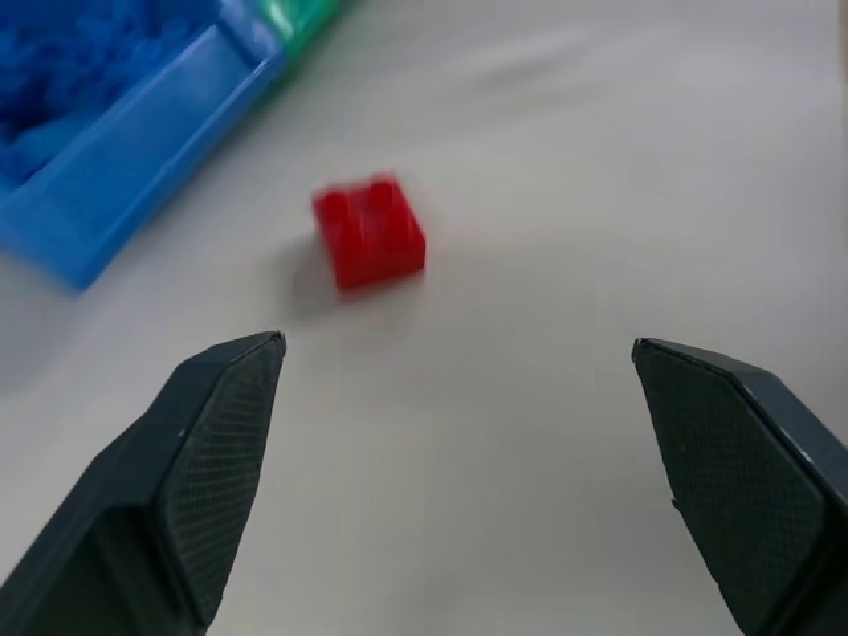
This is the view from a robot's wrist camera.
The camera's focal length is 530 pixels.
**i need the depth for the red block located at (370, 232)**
approx. 18.0 centimetres

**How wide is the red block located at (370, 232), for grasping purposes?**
approx. 3.3 centimetres

